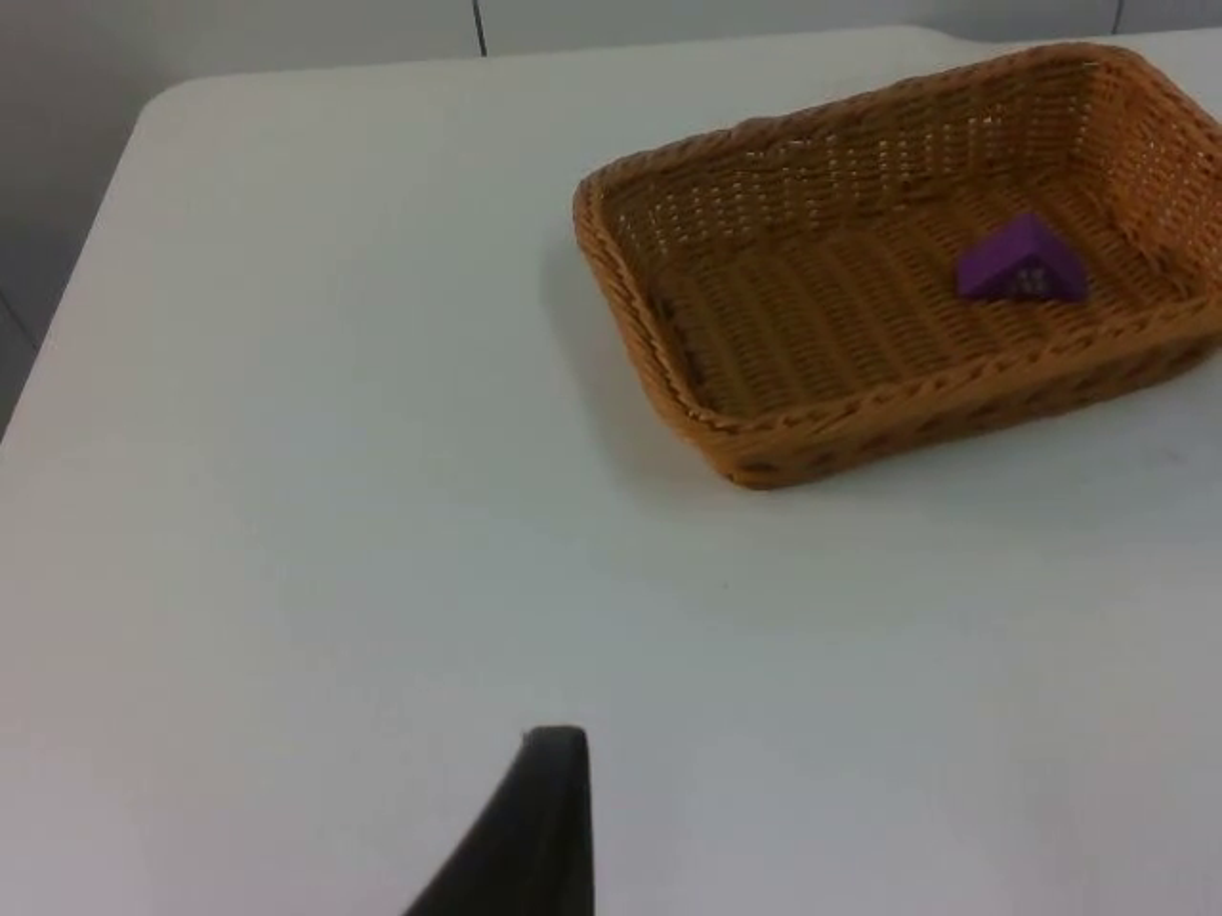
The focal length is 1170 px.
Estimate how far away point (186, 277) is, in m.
0.663
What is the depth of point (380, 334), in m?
0.618
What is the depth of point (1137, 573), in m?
0.483
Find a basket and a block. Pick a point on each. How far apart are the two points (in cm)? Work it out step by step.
Basket: pixel (659, 382), depth ≈ 49.1 cm
Block: pixel (1022, 260), depth ≈ 55.6 cm
Gap in the image plane ≈ 18.4 cm
Depth gap = 55.6 − 49.1 = 6.5 cm
Straight-line distance = √(gap in the image plane² + depth gap²) = √(18.4² + 6.5²) = 19.5 cm
